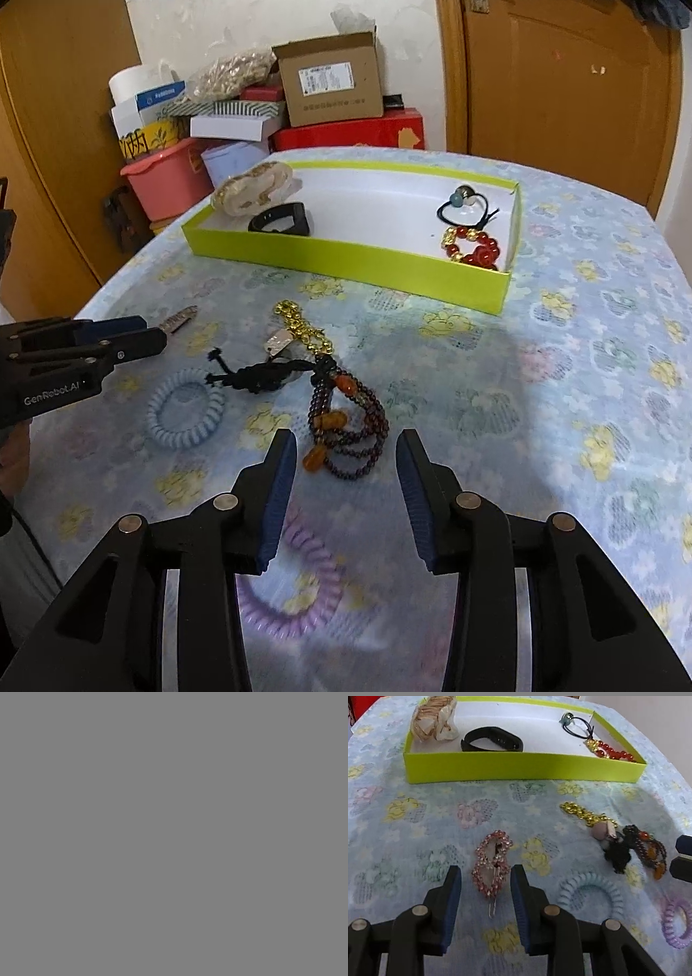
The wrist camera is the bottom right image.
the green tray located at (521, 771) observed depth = 18.2 centimetres
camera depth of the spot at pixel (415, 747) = 17.2 centimetres
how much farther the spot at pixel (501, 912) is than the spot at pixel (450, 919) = 4.2 centimetres
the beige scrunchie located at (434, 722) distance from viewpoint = 16.1 centimetres
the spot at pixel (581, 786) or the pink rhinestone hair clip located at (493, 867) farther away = The spot at pixel (581, 786)
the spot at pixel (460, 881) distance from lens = 10.9 centimetres
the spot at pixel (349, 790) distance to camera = 14.2 centimetres
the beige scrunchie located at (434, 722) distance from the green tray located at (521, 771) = 9.7 centimetres
